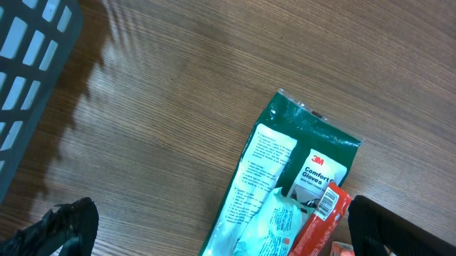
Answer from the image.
the green package left/right of gripper = right
forward gap from the jaw tips along the tool axis to the green package (cm) = 16.0
